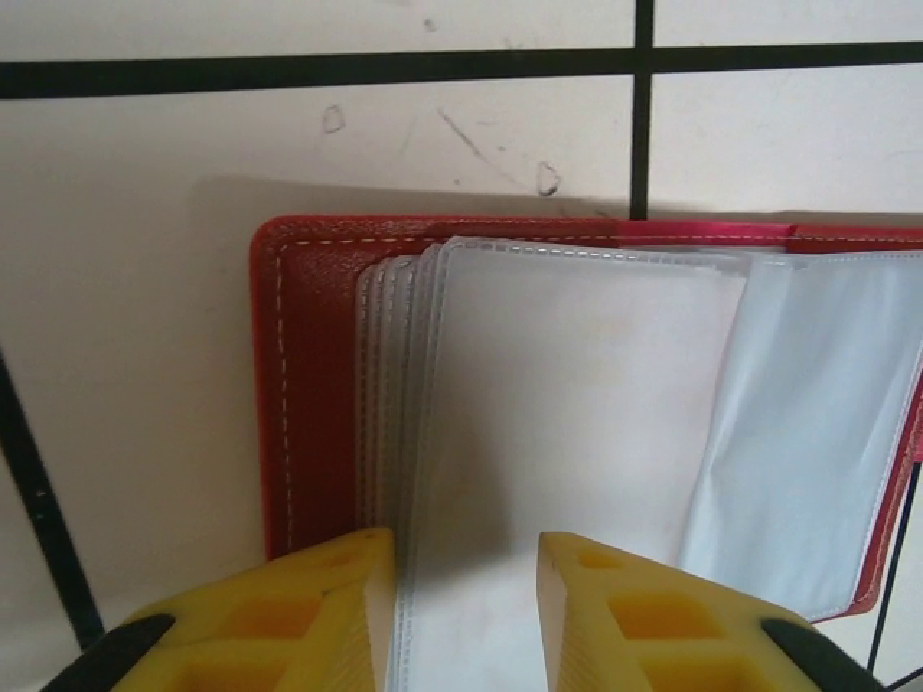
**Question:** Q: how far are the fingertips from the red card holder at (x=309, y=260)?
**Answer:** About 5.4 cm

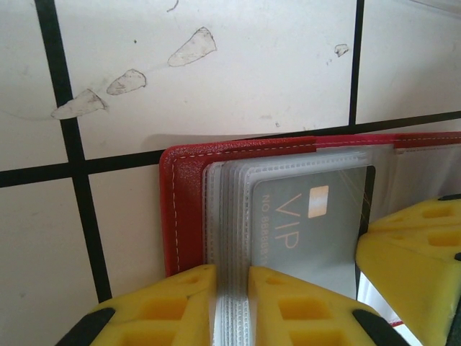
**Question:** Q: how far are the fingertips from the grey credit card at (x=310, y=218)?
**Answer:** About 3.5 cm

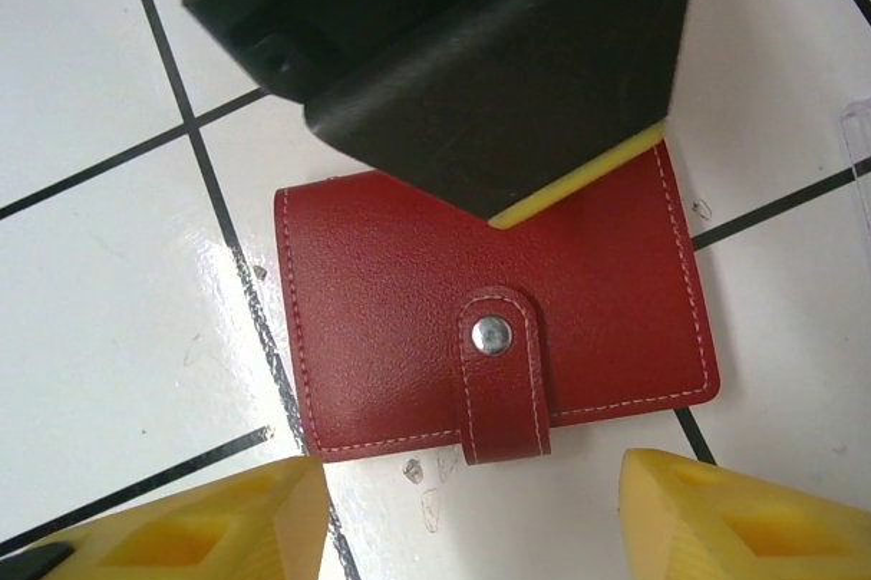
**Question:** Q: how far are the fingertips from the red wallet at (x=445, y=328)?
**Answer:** About 5.3 cm

